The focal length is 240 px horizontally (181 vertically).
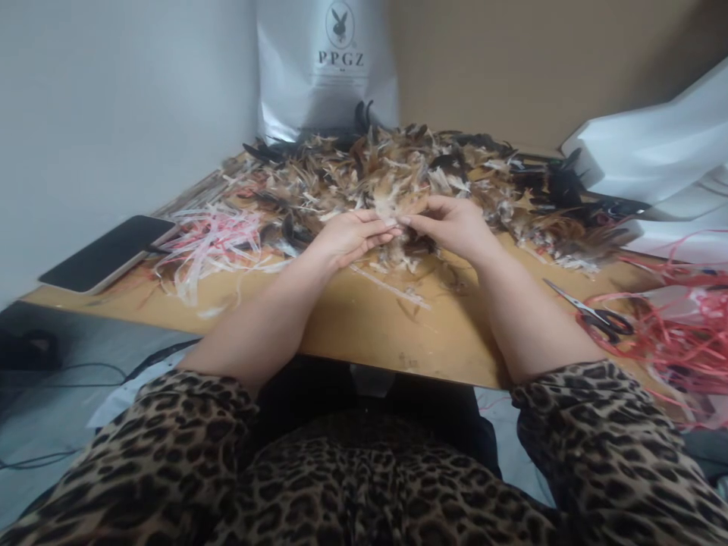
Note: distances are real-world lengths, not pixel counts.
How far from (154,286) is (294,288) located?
0.212m

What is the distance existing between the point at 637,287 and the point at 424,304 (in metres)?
0.393

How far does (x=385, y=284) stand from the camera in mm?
350

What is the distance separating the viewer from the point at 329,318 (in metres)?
0.310

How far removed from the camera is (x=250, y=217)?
397mm

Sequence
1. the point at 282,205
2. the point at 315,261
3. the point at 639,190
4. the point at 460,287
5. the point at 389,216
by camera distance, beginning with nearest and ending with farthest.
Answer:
1. the point at 315,261
2. the point at 389,216
3. the point at 460,287
4. the point at 282,205
5. the point at 639,190

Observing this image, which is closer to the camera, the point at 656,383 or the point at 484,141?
the point at 656,383

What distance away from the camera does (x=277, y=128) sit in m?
0.494

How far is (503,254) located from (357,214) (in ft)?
0.598

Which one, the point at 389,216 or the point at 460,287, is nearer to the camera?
the point at 389,216

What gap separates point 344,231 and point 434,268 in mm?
174

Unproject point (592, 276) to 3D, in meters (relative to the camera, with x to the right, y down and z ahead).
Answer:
(0.378, 0.007, 0.383)

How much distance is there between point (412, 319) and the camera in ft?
1.044

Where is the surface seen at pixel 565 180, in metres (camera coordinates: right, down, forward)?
(0.467, -0.287, 0.535)

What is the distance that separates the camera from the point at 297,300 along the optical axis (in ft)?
0.859

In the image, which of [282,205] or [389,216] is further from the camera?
[282,205]

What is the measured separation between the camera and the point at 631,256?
38.9 cm

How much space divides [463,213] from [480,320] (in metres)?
0.193

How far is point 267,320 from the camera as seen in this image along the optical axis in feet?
0.801

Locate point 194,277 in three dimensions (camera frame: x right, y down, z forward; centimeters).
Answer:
(-23.0, 0.7, 33.4)

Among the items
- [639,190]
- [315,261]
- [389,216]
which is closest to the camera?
[315,261]

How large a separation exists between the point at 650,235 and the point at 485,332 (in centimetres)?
37.7

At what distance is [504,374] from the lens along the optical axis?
11.20 inches
